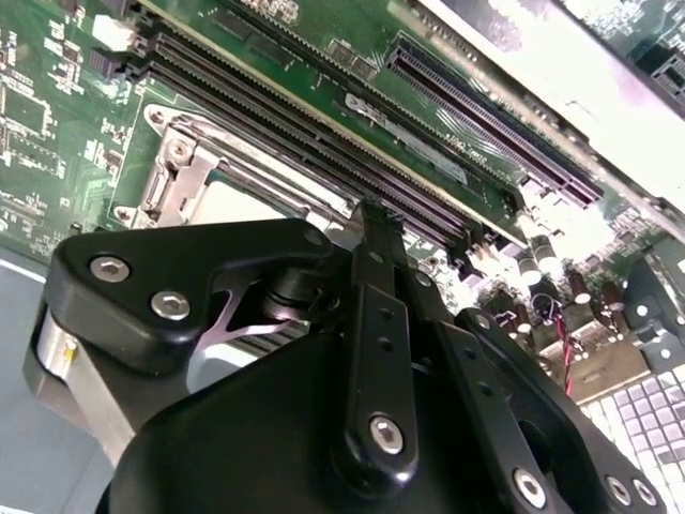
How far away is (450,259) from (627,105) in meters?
0.11

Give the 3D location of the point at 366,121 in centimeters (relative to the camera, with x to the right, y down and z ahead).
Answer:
(0.8, -3.9, 12.5)

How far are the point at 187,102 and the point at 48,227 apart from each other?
10.8 centimetres

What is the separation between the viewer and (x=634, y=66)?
0.218 ft

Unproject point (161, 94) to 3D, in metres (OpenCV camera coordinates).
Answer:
(-0.064, -0.057, 0.150)

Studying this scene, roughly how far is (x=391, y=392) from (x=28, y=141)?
0.596ft

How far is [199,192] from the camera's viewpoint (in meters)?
0.17

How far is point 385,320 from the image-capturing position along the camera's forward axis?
89 mm

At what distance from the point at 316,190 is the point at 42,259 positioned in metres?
0.16

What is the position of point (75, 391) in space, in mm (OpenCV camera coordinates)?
(-47, 24, 74)

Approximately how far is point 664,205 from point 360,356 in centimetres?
6.5

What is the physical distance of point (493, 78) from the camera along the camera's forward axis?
0.07 metres

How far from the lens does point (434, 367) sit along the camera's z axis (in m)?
0.09

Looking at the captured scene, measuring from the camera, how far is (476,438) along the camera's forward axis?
0.228 feet

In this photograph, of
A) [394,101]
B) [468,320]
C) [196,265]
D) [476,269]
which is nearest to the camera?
[196,265]

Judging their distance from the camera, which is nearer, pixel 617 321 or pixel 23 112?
pixel 23 112

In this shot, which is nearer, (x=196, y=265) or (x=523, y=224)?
(x=196, y=265)

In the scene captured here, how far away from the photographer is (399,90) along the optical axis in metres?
0.14

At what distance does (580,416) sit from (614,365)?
0.360 feet

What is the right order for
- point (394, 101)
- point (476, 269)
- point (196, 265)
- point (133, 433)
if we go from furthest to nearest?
1. point (476, 269)
2. point (394, 101)
3. point (196, 265)
4. point (133, 433)

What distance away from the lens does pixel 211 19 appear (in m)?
0.11

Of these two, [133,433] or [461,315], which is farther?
[461,315]

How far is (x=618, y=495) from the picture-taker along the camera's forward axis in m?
0.07
